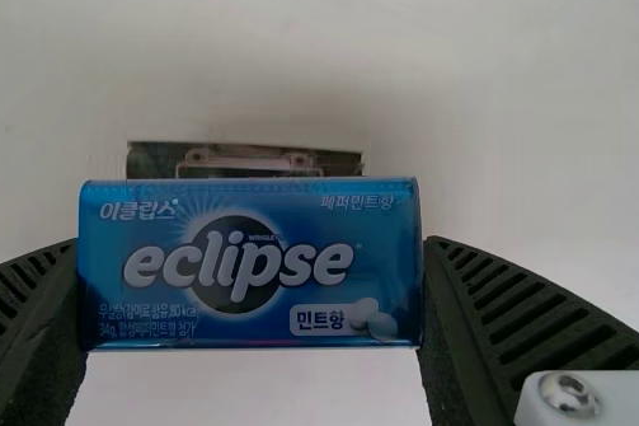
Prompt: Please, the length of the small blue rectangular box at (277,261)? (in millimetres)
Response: around 74 millimetres

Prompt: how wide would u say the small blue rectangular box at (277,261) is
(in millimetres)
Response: Just about 35 millimetres.

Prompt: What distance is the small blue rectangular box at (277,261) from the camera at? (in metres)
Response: Around 0.105 metres.

